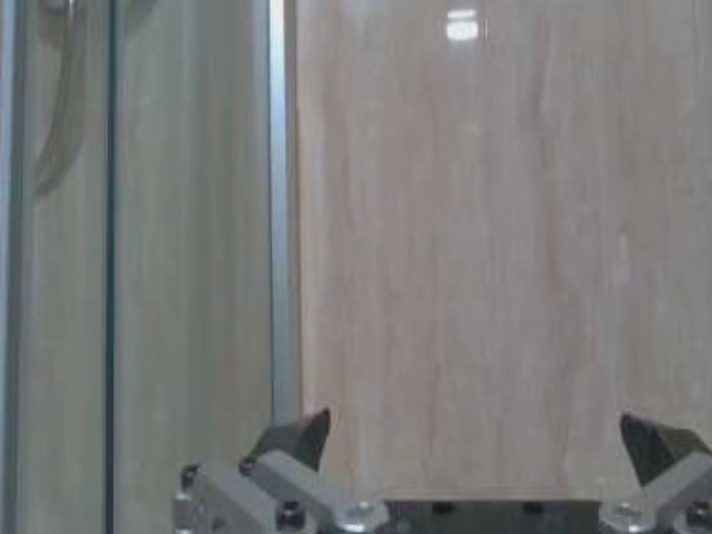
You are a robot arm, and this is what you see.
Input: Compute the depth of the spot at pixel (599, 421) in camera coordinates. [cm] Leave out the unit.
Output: 79.8
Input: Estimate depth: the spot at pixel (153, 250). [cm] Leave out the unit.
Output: 59.2
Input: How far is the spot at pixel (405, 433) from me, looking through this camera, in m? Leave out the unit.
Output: 0.838
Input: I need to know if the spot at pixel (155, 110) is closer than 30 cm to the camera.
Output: nope
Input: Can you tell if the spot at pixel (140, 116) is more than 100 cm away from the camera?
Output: nope
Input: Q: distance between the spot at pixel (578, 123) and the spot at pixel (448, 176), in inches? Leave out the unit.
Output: 7.6
